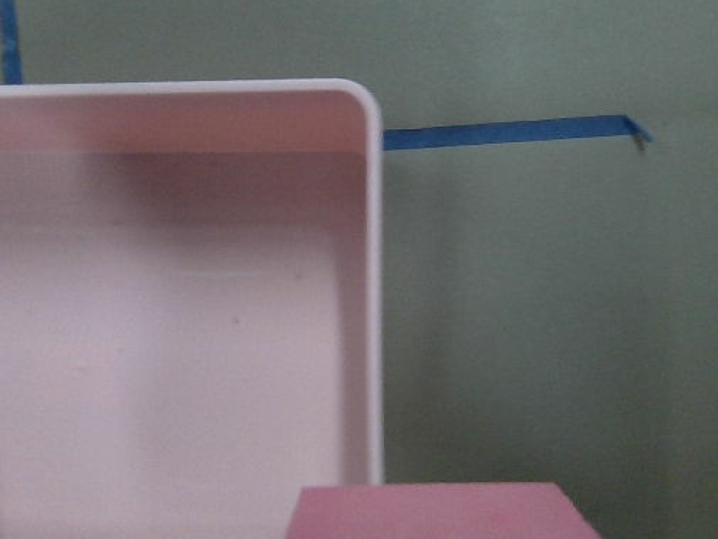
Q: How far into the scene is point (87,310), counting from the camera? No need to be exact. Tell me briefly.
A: 34 centimeters.
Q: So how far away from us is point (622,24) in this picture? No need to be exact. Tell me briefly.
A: It's roughly 31 centimeters from the lens.
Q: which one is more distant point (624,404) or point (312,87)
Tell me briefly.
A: My answer is point (624,404).
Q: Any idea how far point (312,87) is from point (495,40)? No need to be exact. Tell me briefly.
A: About 14 centimeters, straight-line.
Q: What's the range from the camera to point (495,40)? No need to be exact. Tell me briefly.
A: 32 centimeters, roughly.
